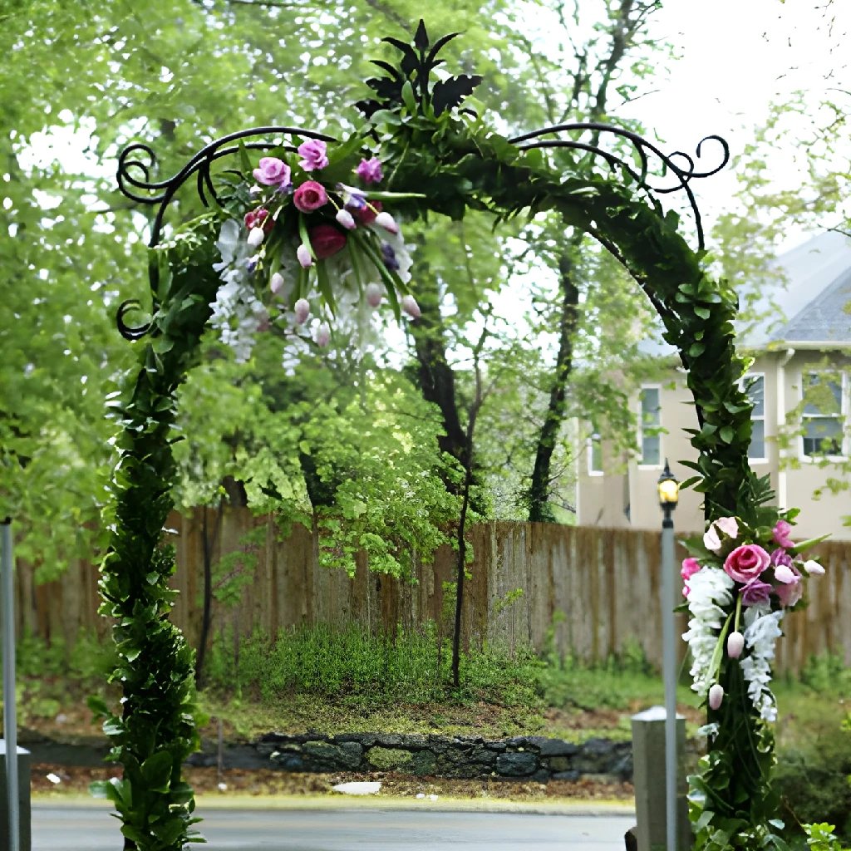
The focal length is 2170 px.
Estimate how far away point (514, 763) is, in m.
7.207
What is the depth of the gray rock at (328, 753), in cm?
729.7
